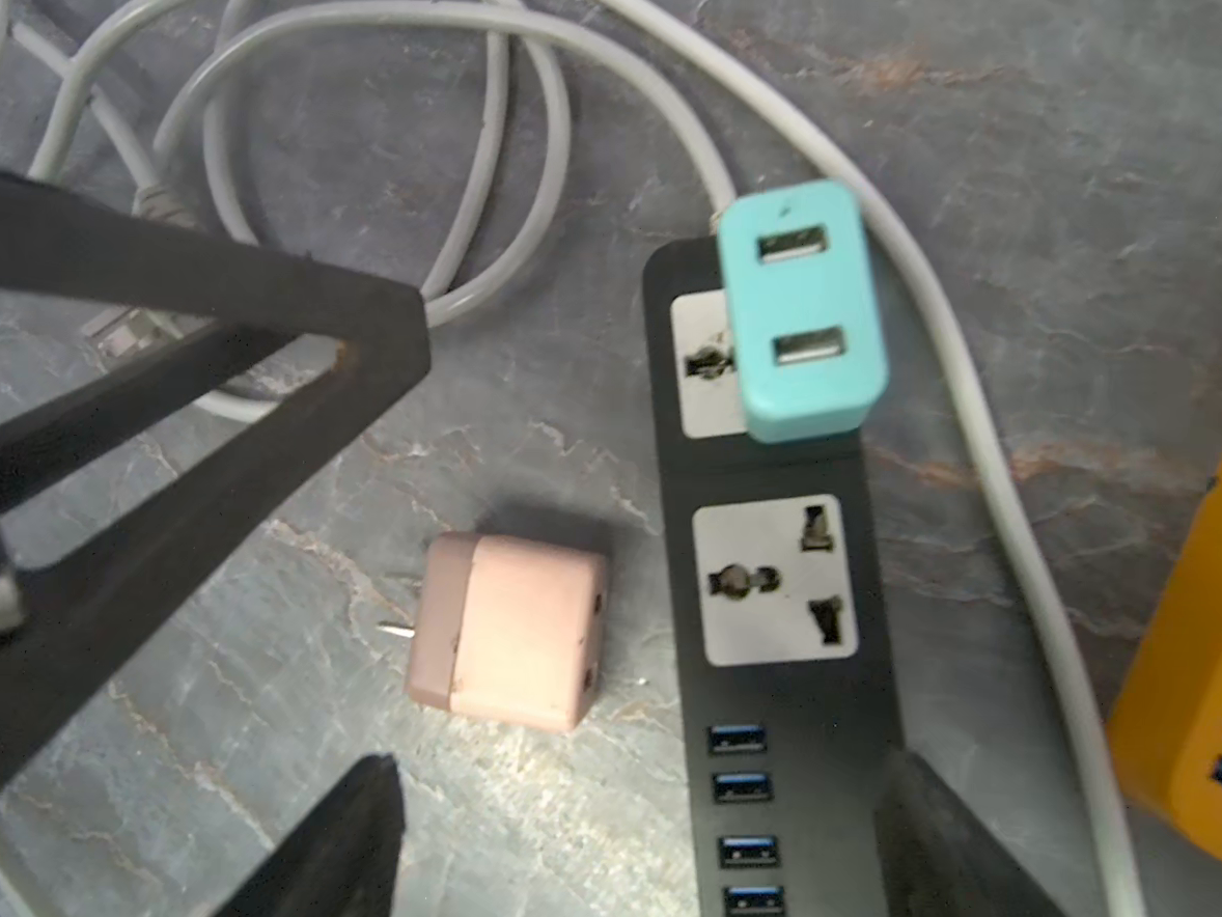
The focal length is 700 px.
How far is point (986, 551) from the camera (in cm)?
18.3
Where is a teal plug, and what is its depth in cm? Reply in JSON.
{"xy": [800, 324], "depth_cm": 12.6}
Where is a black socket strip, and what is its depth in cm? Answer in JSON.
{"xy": [805, 799], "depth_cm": 15.5}
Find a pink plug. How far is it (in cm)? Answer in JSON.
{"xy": [507, 643], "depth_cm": 17.6}
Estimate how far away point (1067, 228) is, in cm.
19.2
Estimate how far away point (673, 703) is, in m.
0.192
